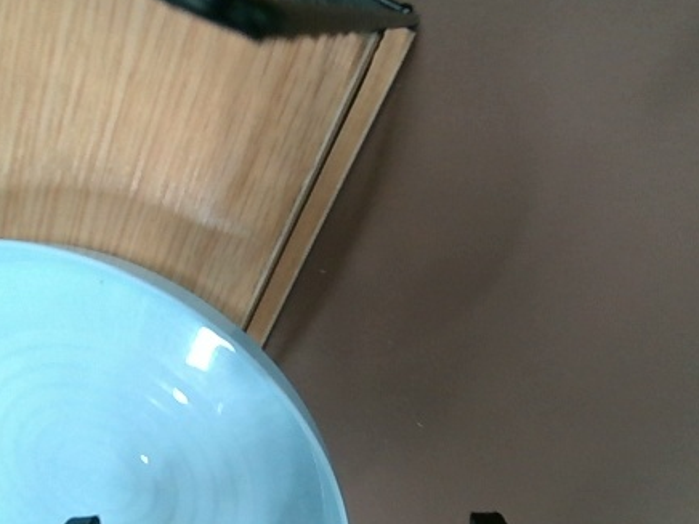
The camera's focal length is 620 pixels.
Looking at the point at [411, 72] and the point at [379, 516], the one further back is the point at [379, 516].
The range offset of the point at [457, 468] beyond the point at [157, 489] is 17.5 cm.
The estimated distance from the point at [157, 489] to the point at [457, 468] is 22.3 cm.
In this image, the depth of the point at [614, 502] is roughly 36.2 cm.
